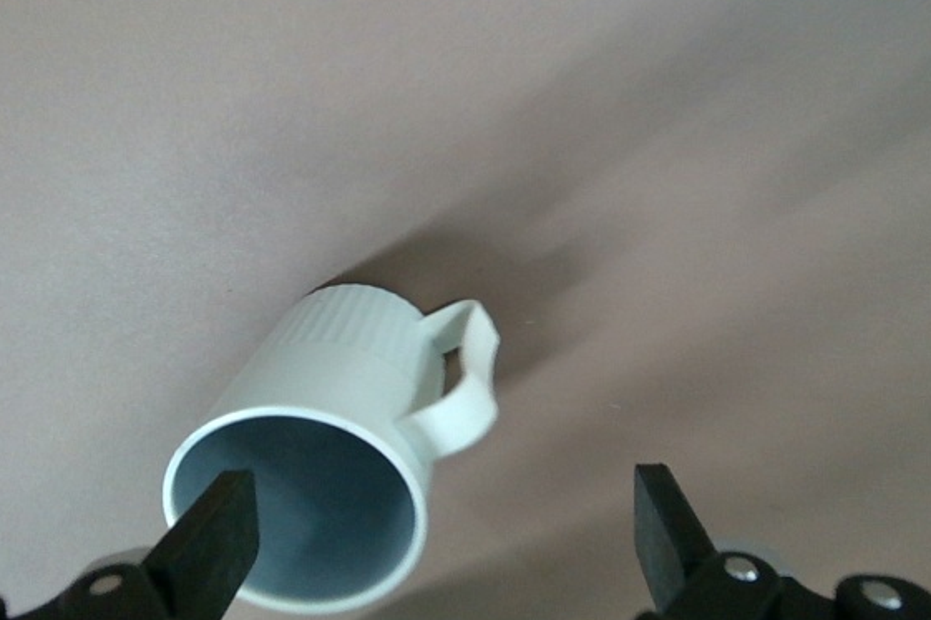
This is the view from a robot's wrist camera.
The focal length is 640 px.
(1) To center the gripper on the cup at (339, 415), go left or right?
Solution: Left for the cup at (339, 415).
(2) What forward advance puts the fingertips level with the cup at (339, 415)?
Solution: The cup at (339, 415) is 1.8 cm ahead.
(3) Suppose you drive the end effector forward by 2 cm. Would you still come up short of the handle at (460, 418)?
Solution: yes
